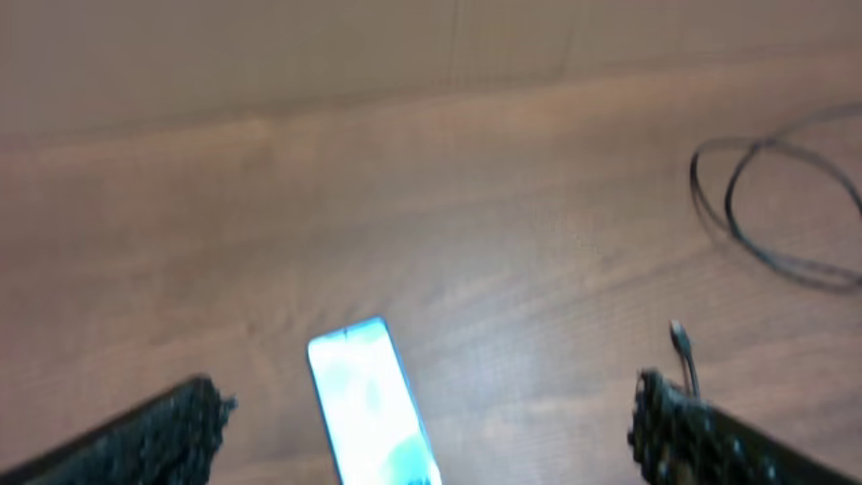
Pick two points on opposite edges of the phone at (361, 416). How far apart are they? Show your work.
Physical size ≈ 7.5 cm
Endpoints: (327, 428), (413, 398)
Size in pixels = √((413 − 327)² + (428 − 398)²) = 91 px
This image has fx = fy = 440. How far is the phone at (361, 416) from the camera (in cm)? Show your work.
Depth = focal length × physical size / size in pixels = 440 × 7.5 / 91 = 36.3 cm
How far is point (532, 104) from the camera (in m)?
0.542
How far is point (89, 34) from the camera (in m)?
0.397
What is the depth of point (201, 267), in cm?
43.0
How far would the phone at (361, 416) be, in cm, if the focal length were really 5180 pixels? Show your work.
Depth = focal length × physical size / size in pixels = 5180 × 7.5 / 91 = 426.9 cm
